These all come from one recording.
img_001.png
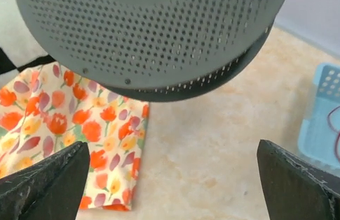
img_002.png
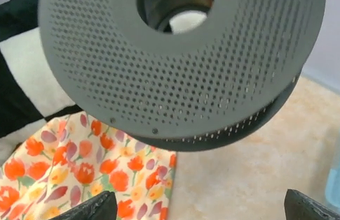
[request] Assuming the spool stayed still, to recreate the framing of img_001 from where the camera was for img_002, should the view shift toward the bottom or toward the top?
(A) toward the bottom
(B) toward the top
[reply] (A) toward the bottom
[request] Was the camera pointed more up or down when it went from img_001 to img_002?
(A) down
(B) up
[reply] (B) up
